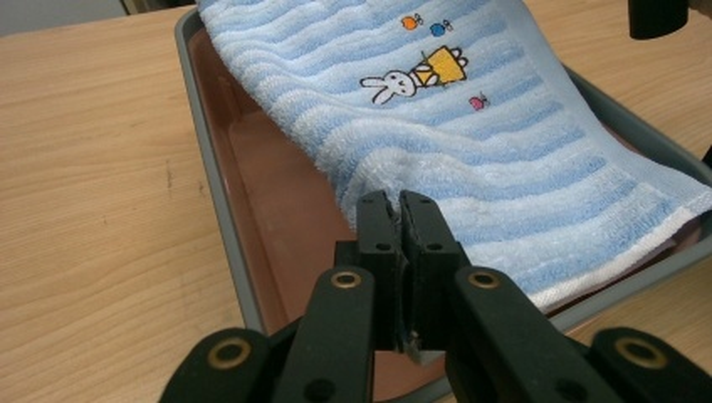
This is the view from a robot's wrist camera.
Query: Estimate how far from the lens the point at (413, 259) is. Roughly is fine. Spell it out.
Result: eight centimetres
Query: Find the distance between the point at (335, 93) and the camera. Roughly is fine. Spell it out.
Result: nineteen centimetres
Query: How far from the camera would you say the point at (113, 355) is? Roughly is fine. Spell it out.
Result: nineteen centimetres
Query: Checking: how far is the point at (113, 355) from the point at (145, 44)? Roughly is fine. Spell it out.
Result: thirty-three centimetres
Query: Check whether the distance from the camera to the point at (145, 44) exceeds 70 centimetres. Write 1 for yes and 0 for no.
Result: 0
Query: What distance is the point at (277, 104) from the camera at? Roughly is fine. Spell it out.
Result: sixteen centimetres
Query: How far away from the viewer does the point at (165, 254) sit? Roughly is fine. Spell it out.
Result: twenty-three centimetres
